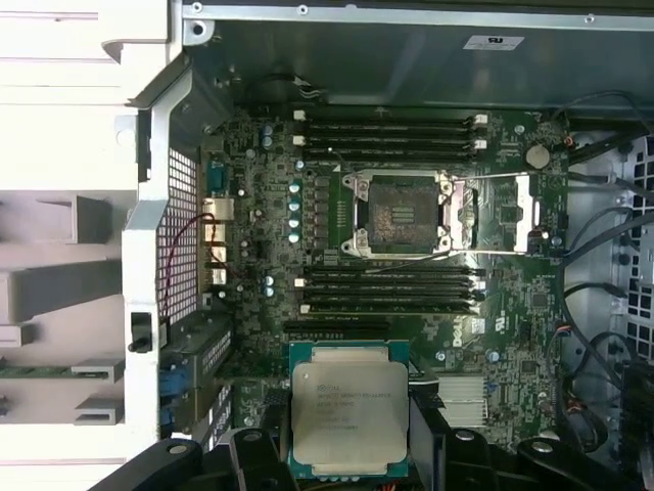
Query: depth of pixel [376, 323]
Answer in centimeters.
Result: approximately 34.5 cm
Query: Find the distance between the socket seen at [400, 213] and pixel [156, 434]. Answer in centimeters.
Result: approximately 23.8 cm
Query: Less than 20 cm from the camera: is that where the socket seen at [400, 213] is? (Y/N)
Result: N
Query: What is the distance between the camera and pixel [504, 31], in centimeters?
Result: approximately 20.1 cm
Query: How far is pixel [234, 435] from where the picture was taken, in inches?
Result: approximately 4.2 in
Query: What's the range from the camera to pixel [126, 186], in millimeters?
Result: approximately 355 mm
